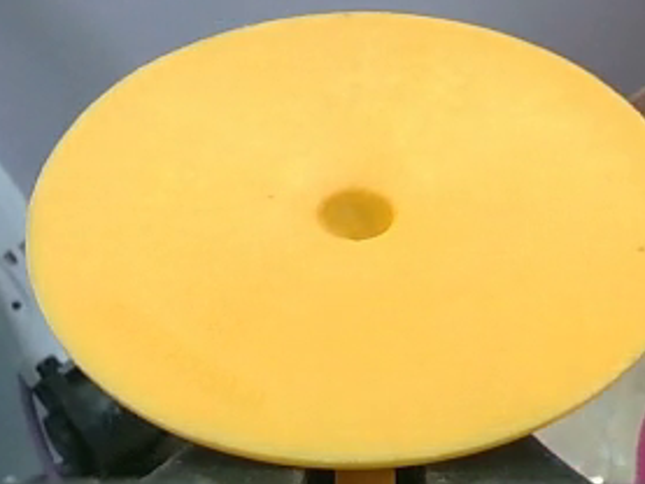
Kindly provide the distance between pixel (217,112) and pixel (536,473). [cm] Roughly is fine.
6 cm.
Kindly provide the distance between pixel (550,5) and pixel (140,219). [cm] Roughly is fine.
76 cm.
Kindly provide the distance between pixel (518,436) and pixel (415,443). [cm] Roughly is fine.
1 cm.
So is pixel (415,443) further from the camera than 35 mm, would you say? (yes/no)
Yes.
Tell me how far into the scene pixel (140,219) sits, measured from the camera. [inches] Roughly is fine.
4 in.
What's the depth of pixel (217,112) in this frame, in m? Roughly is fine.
0.11 m.
